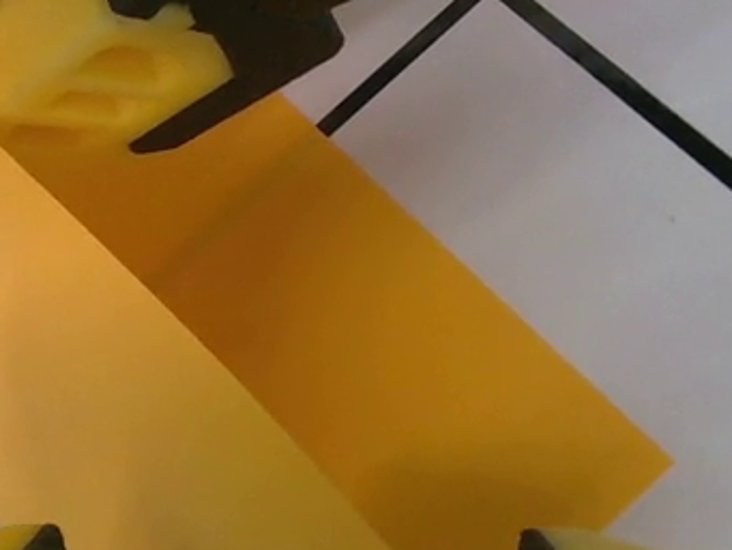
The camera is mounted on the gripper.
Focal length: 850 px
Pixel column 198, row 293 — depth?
I'd say 15.6 centimeters.
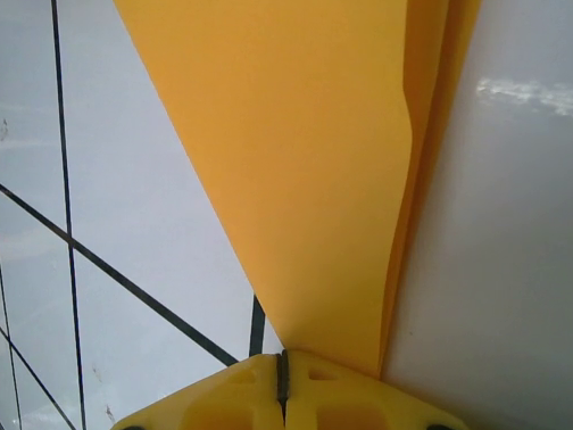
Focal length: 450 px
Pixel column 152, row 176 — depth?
I'd say 11.8 centimeters.
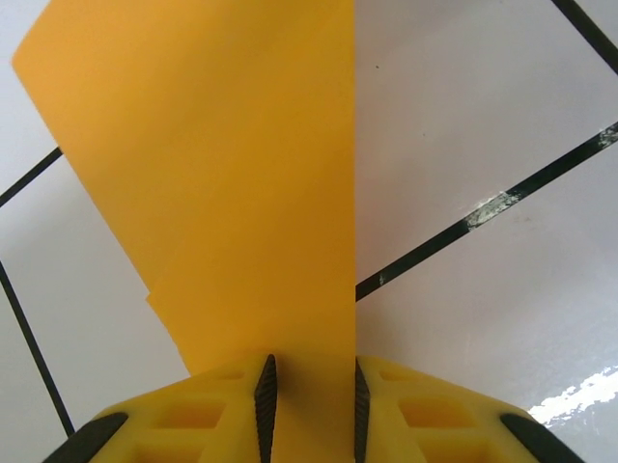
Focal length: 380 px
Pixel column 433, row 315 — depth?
I'd say 10.4 centimeters.
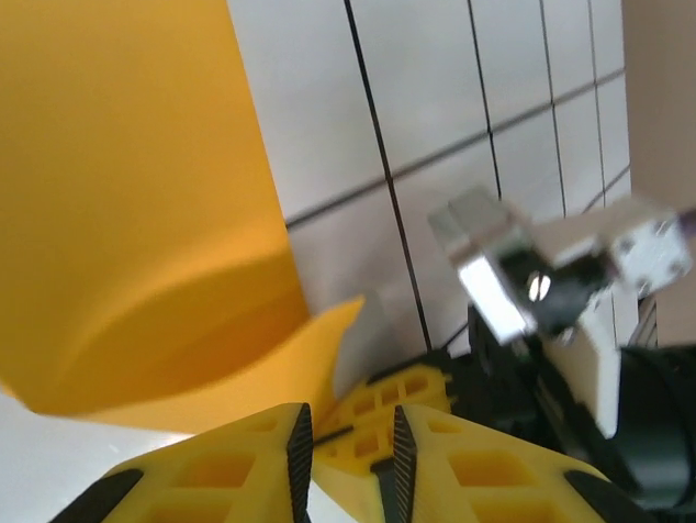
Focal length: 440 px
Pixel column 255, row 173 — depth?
I'd say 15.6 centimeters.
